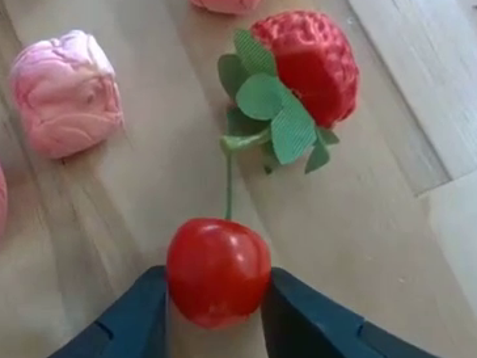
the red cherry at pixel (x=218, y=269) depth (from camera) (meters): 0.095
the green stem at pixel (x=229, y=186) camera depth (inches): 4.6
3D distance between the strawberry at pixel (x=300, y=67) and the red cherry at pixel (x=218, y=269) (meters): 0.049
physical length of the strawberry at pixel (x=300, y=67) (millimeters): 27
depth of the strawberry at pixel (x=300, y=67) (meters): 0.097
